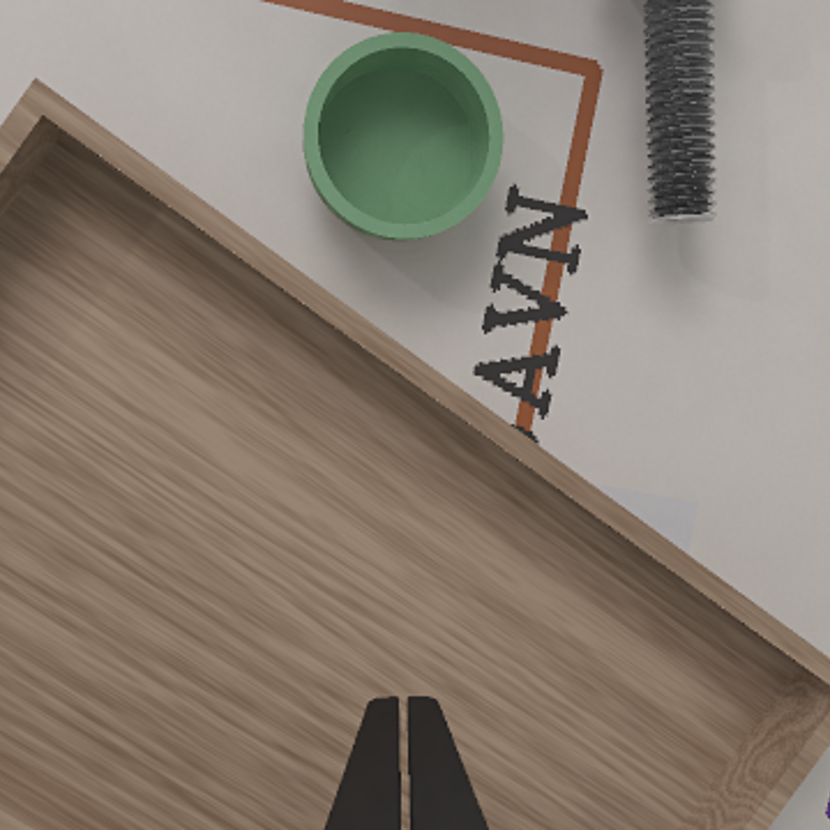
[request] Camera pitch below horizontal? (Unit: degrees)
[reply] 80 degrees
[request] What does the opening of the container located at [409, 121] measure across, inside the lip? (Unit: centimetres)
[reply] 2.8 cm
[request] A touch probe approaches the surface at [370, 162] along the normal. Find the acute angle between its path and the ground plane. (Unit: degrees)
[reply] 90 degrees
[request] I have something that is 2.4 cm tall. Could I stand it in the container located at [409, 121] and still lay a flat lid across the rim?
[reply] no
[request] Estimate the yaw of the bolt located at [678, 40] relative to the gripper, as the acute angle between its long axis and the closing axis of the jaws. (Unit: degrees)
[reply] 88 degrees
